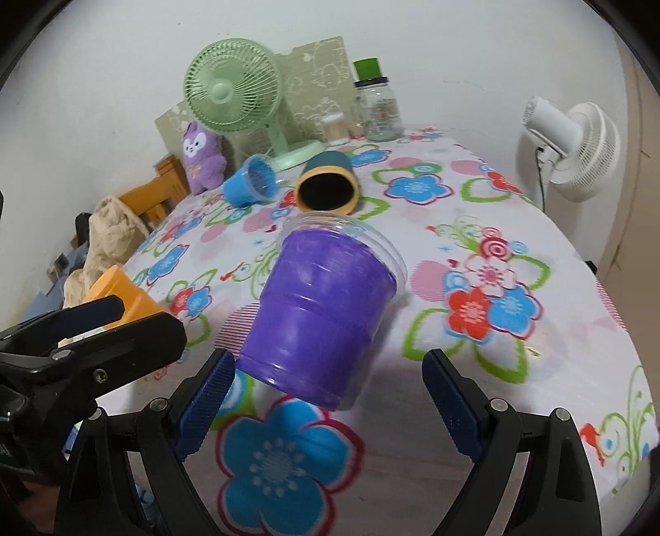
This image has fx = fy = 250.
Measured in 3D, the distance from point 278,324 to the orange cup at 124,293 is 17.5cm.
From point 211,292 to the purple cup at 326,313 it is 18.0cm.
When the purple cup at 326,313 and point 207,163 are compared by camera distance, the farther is point 207,163.
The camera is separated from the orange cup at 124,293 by 17.2cm.
